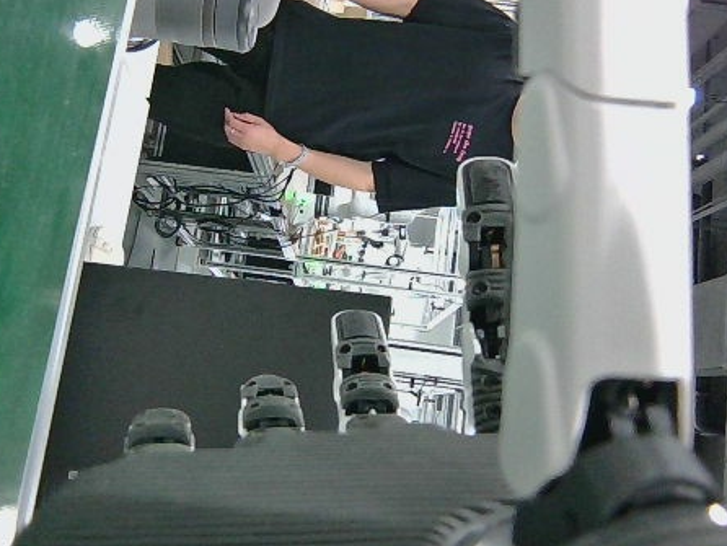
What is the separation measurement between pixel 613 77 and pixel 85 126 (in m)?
0.215

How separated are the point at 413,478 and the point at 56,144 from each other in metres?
0.181

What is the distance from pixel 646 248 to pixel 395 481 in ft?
0.125

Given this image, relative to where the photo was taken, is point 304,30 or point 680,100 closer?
point 680,100

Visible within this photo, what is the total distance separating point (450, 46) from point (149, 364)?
1465mm

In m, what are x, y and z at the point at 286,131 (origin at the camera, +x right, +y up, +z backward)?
(-0.196, 0.359, -1.893)

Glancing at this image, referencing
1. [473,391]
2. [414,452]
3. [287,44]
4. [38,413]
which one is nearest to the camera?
[414,452]

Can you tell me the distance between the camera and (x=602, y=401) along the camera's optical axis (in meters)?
0.072

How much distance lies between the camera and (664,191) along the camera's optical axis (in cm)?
7.3

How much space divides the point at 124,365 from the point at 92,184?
1.254 feet

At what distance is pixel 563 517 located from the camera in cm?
7.1

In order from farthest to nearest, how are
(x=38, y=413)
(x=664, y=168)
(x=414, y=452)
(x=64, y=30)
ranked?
(x=38, y=413), (x=64, y=30), (x=414, y=452), (x=664, y=168)

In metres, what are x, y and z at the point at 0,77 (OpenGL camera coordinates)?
(-0.090, 0.048, -0.180)

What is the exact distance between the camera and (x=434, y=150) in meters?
1.886

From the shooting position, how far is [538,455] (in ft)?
0.241

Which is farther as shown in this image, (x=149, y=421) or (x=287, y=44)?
(x=287, y=44)

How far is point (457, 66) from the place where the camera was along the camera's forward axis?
1.876m

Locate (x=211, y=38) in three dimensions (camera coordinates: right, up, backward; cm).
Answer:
(-16.8, 25.9, -81.6)

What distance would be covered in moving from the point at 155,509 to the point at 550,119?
58mm

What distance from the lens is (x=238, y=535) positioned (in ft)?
0.255

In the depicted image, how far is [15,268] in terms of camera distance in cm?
20.8

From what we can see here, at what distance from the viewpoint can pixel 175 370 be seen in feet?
2.041

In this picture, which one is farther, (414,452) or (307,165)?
(307,165)
